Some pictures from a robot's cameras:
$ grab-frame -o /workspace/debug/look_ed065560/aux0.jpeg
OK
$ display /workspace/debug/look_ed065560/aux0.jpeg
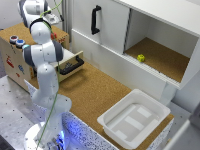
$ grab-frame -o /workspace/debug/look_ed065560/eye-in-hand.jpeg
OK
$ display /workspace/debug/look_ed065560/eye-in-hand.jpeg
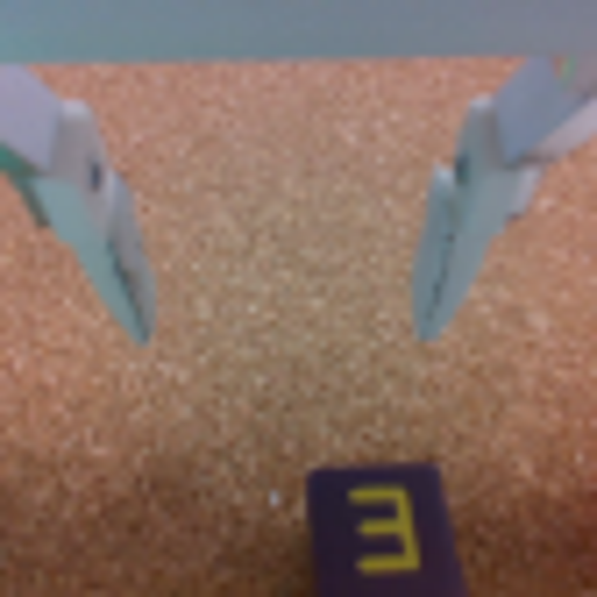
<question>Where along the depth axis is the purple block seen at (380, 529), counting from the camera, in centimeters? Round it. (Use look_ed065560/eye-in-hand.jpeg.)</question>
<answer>18 cm</answer>
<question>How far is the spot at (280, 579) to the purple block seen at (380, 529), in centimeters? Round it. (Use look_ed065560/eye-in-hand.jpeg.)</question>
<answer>4 cm</answer>
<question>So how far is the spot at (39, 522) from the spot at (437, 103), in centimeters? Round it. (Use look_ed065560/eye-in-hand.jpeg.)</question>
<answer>26 cm</answer>
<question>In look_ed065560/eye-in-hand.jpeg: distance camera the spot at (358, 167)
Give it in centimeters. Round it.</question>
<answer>33 cm</answer>
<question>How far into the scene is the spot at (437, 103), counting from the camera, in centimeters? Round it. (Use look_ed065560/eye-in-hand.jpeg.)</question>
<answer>36 cm</answer>
